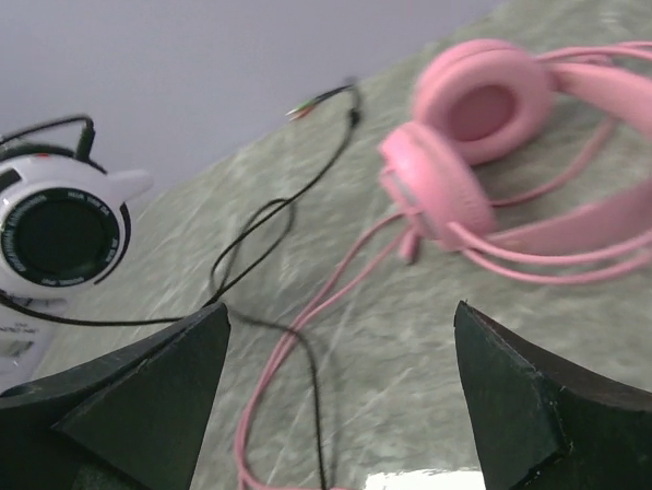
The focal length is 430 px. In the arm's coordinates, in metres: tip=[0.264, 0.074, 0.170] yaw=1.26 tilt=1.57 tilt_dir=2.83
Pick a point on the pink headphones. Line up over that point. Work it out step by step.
Pink headphones: at (483, 97)
Where the gripper would land: (508, 438)
Error right in the image ≈ 0.057 m, after correcting for the viewing angle (in raw pixels, the point is left of the landing spot)
Error up in the image ≈ 0.226 m
Image right, in the arm's axes = (cos(yaw), sin(yaw)) = (cos(1.26), sin(1.26)) = (0.306, 0.952)
Image up, in the arm's axes = (-sin(yaw), cos(yaw)) = (-0.952, 0.306)
Move = error right × image right + error up × image up = 0.057 × (0.306, 0.952) + 0.226 × (-0.952, 0.306) = (-0.198, 0.123) m
New position = tip + move = (0.264, 0.074) + (-0.198, 0.123) = (0.066, 0.197) m
Length of the move = √((-0.198)² + 0.123²) = 0.233 m
Lined up already (within 0.02 m)? 0.233 ≥ 0.02, so no
